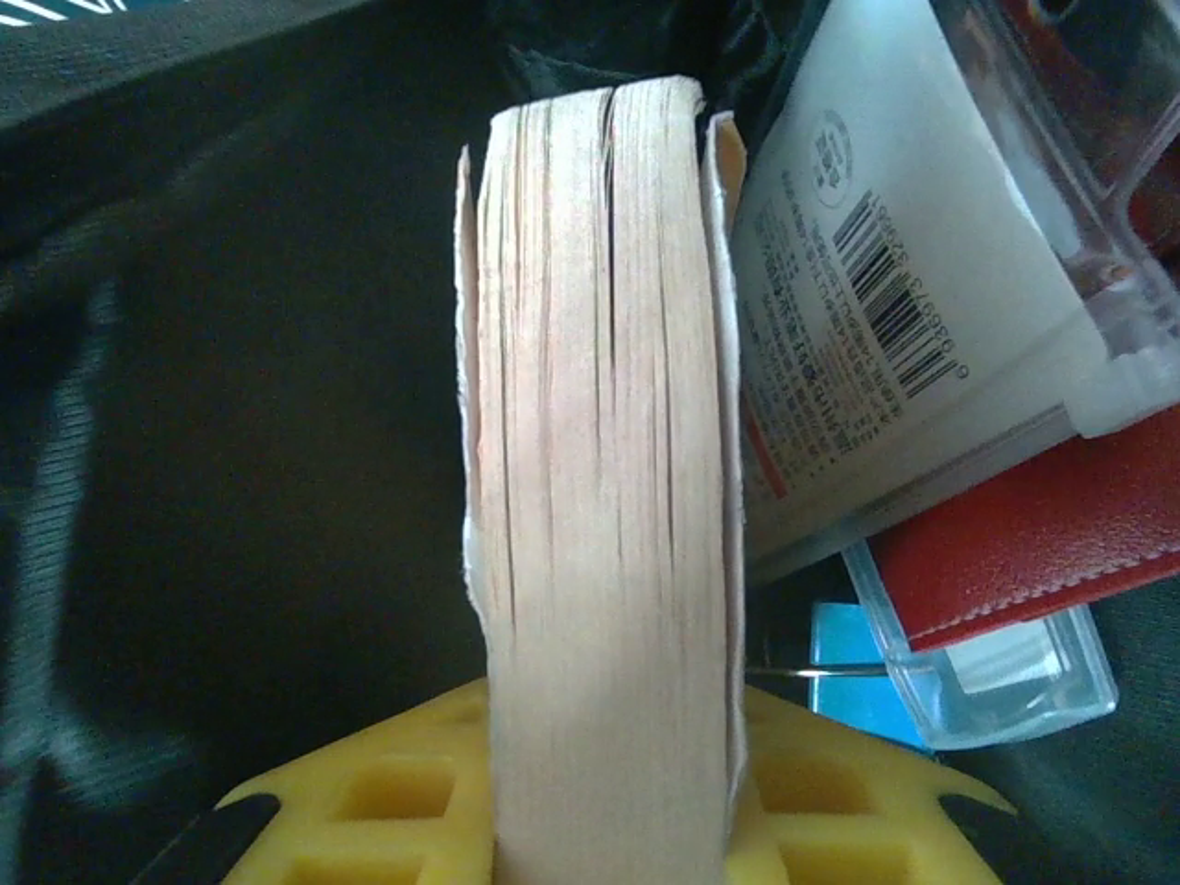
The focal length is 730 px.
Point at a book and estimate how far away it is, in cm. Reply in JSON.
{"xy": [596, 321], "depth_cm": 6.0}
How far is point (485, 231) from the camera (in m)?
0.062
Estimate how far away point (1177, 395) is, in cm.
7.4
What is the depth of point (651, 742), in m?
0.055
